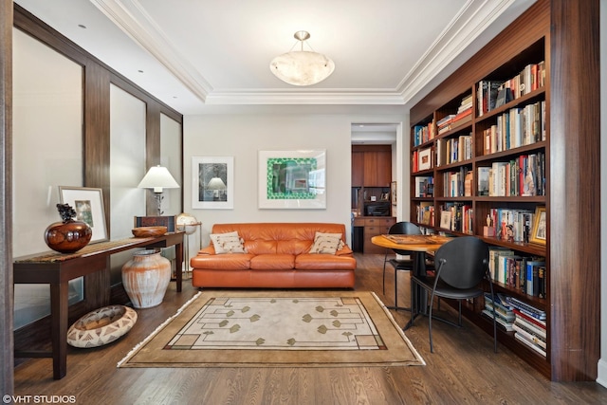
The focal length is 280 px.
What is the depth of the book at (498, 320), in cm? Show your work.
Edges: (481, 312), (512, 326)
Real span ≈ 28.6 cm
Span in pixels = √((512 − 481)² + (326 − 312)²) = 34 px
Depth = focal length × real span ÷ span in pixels = 280 × 28.6 ÷ 34 = 235.5 cm
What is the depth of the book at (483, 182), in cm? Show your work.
Edges: (483, 166), (483, 195)
Real span ≈ 28.3 cm
Span in pixels = 195 − 166 = 29 px
Depth = focal length × real span ÷ span in pixels = 280 × 28.3 ÷ 29 = 273.2 cm
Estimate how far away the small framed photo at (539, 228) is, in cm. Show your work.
Edges: (541, 206), (538, 244)
Real span ≈ 28.4 cm
Span in pixels = √((541 − 538)² + (244 − 206)²) = 38 px
Depth = focal length × real span ÷ span in pixels = 280 × 28.4 ÷ 38 = 209.3 cm
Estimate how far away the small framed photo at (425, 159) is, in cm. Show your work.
Edges: (424, 149), (425, 169)
Real span ≈ 29.9 cm
Span in pixels = √((425 − 424)² + (169 − 149)²) = 20 px
Depth = focal length × real span ÷ span in pixels = 280 × 29.9 ÷ 20 = 418.6 cm
